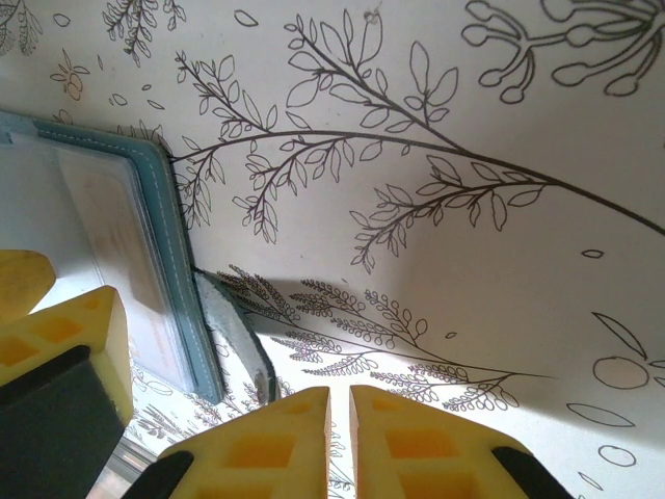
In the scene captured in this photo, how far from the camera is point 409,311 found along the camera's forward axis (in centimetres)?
9.3

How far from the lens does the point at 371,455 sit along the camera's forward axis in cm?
6.1

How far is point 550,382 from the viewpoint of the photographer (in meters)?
0.083

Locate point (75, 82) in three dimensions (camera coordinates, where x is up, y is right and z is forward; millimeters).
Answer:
(47, -74, 114)

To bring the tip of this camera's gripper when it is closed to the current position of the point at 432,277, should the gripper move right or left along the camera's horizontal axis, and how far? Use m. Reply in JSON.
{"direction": "right", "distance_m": 0.019}

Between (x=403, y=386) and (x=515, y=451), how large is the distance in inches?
1.82

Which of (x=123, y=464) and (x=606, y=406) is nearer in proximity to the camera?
(x=606, y=406)

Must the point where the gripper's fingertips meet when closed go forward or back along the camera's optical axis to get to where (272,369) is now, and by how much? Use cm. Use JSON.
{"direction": "forward", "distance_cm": 3.7}

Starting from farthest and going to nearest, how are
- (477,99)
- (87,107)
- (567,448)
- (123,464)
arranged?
(123,464) > (87,107) > (567,448) > (477,99)

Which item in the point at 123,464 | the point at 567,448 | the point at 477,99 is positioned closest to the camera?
the point at 477,99

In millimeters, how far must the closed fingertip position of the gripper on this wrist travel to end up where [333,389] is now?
30

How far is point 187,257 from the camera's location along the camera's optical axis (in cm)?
12.5

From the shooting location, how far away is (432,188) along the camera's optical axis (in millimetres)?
76

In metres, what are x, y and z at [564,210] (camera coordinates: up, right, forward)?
(0.006, 0.038, 0.066)

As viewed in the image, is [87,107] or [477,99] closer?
[477,99]

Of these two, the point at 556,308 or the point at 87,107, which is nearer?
the point at 556,308

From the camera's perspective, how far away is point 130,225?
12.2cm

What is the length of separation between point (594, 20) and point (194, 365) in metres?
0.151

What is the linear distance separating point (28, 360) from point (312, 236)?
7.1cm

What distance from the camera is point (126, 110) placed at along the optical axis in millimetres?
109

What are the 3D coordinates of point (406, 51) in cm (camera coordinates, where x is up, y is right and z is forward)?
(3.3, 1.2, 6.7)

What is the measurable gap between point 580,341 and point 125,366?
0.383ft

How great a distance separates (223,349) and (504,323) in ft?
0.326

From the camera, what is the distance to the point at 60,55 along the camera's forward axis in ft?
0.365

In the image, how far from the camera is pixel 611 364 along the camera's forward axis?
2.95 inches

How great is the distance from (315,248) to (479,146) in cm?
4.5

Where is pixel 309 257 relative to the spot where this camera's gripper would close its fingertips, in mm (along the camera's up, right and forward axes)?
(34, -8, 7)
